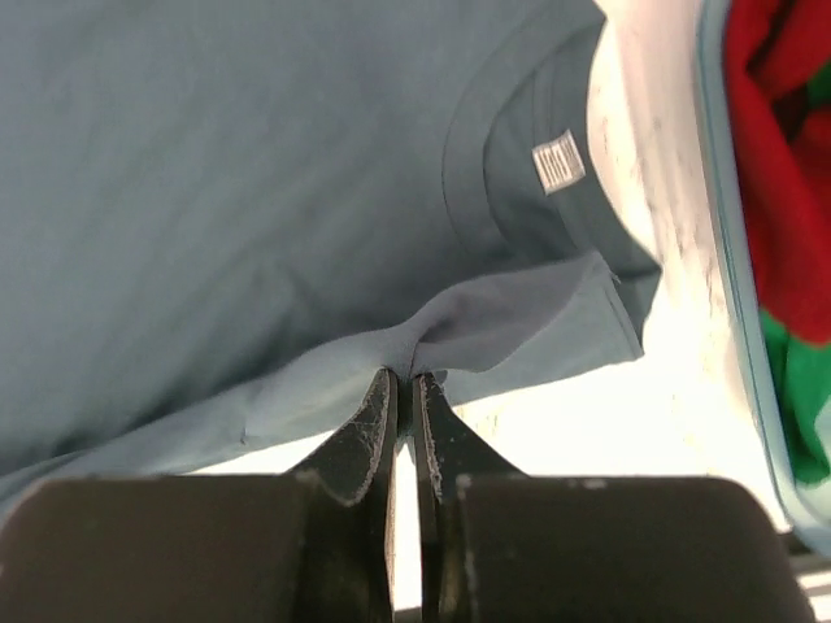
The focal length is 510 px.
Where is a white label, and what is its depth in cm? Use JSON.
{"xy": [558, 161], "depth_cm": 31.2}
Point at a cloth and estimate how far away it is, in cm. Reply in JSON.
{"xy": [777, 42], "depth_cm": 23.2}
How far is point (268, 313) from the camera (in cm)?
34.9
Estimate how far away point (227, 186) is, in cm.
33.2
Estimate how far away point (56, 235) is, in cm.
34.9
